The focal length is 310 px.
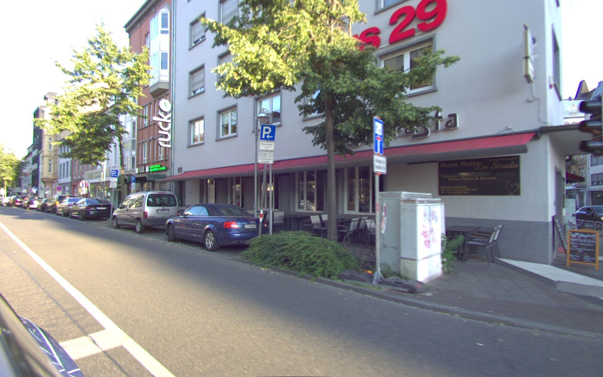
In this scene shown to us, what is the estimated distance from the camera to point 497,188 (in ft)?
26.8

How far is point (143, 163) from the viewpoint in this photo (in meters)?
25.3

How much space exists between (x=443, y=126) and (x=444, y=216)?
12.5 ft

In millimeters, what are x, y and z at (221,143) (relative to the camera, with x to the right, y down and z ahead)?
(-4150, -2349, 17214)

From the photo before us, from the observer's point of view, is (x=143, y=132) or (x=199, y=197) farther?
(x=143, y=132)

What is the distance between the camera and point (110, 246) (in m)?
9.89

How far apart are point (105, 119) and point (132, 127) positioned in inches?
425

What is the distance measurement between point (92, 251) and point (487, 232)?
10734 millimetres

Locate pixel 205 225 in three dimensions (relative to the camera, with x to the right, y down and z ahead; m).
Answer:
(-2.70, 1.10, 9.30)

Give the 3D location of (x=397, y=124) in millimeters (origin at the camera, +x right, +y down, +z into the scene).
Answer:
(2665, -1609, 8272)

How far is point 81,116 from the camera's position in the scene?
1788cm

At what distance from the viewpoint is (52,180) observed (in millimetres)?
52023

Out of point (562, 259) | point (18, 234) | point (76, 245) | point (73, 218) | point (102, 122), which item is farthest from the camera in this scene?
point (73, 218)

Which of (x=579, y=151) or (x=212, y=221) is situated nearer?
(x=212, y=221)

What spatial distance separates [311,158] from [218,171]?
18.8ft

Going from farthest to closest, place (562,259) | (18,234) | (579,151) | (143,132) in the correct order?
(143,132)
(18,234)
(579,151)
(562,259)

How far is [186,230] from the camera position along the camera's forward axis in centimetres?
1007

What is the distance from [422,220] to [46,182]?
63.2 meters

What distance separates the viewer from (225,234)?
8.76 m

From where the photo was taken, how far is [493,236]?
719cm

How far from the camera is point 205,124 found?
1847 cm

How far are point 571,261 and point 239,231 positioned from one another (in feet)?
27.7

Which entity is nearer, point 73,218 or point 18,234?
point 18,234
